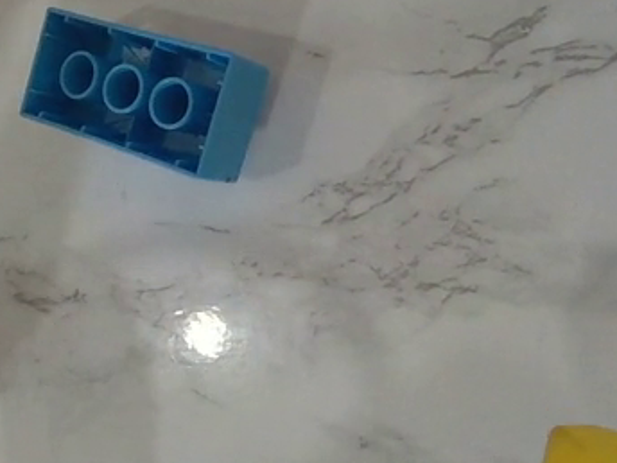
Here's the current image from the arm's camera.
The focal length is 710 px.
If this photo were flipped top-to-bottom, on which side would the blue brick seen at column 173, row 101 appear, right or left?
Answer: left
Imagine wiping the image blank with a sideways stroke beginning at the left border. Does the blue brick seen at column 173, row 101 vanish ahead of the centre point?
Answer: yes
